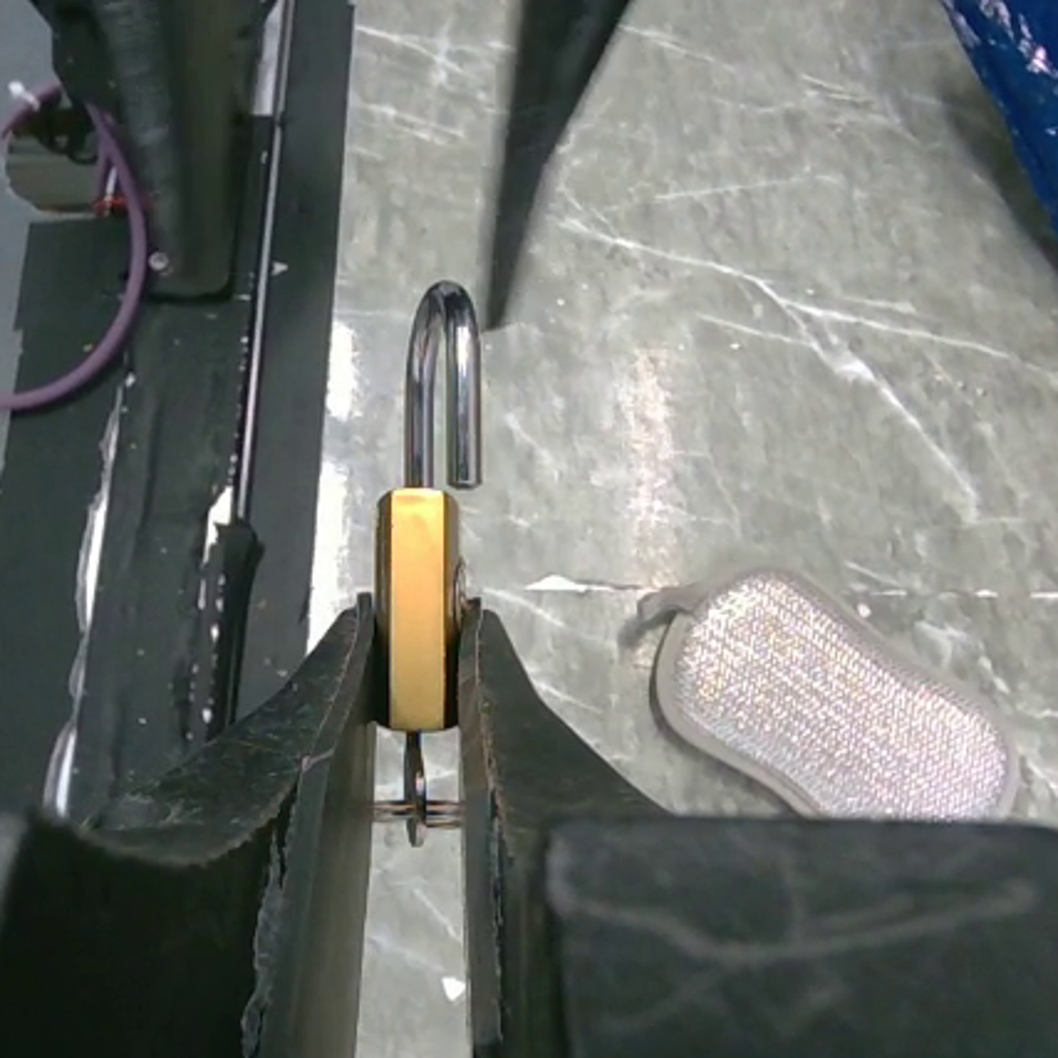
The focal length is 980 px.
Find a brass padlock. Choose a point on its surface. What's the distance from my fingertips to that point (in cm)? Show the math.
Where the fingertips would meet: pixel (418, 636), depth ≈ 14.9 cm
Brass padlock: pixel (417, 519), depth ≈ 12.8 cm
Forward = object depth - fingertip depth = 12.8 - 14.9 = -2.1 cm
Right of the fingertips ≈ 0.1 cm
Down from the fingertips ≈ -1.8 cm
Total distance = √(forward² + right² + down²) = √((-2.1)² + 0.1² + (-1.8)²) = 2.8 cm
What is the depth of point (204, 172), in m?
0.146
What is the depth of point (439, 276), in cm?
50.6
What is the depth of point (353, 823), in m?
0.105
